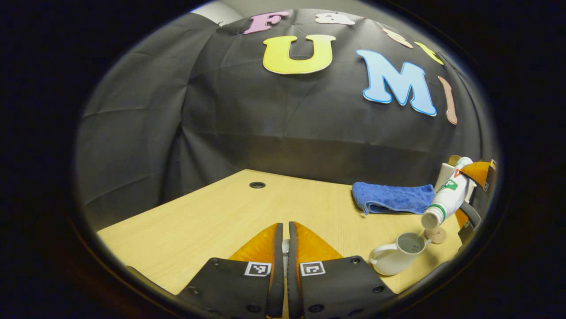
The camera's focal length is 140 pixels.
### I want to know how far the surface at (275, 204) is from the camera. Roughly is fine.
40 cm

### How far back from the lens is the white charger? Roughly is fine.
The camera can't see the white charger from here.

### What's the range from the camera to the surface at (327, 199)? Roughly is fine.
46 cm

### What's the camera-distance offset of the surface at (271, 100) beyond the wooden table at (199, 222)? Roughly is fine.
32 cm

### Point to the folded blue cloth, then give the depth in centimetres.
(391, 198), 35 cm

